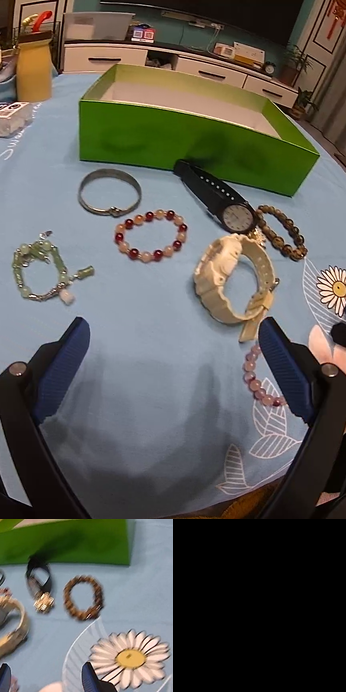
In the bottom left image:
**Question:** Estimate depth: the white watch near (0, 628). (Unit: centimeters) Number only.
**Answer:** 20.0

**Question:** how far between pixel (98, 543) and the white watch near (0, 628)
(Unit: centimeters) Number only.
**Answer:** 17.0

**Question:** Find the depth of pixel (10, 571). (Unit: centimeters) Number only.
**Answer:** 29.6

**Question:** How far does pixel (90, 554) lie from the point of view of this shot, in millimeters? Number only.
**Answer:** 252

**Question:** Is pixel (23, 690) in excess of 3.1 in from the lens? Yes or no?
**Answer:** Yes

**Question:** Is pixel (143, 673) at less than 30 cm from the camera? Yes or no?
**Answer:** Yes

